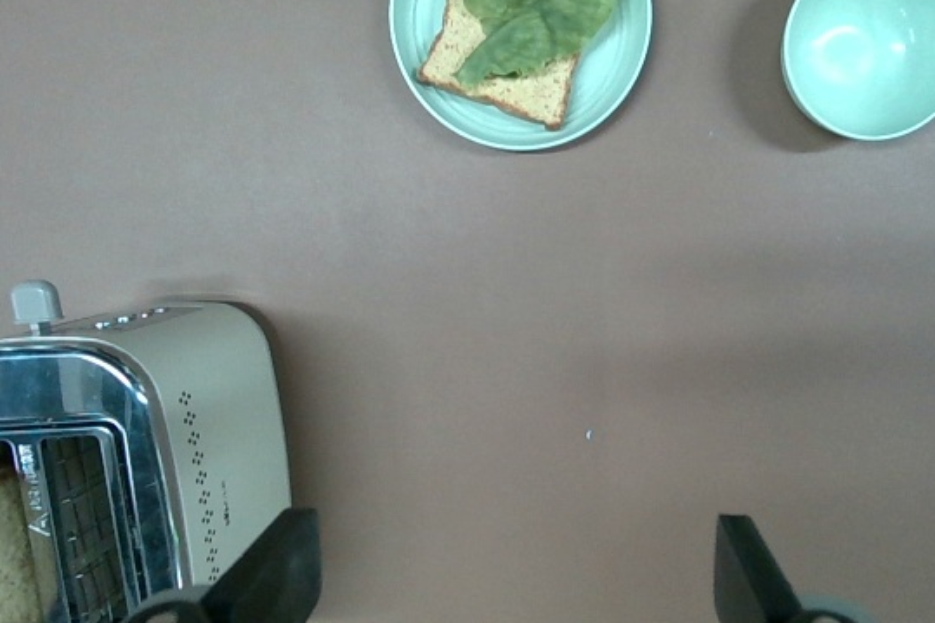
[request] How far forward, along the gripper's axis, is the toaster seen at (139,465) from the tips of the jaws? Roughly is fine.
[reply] 221 mm
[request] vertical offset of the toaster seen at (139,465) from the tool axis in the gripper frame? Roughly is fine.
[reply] 56 mm down
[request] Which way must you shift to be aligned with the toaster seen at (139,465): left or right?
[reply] Left
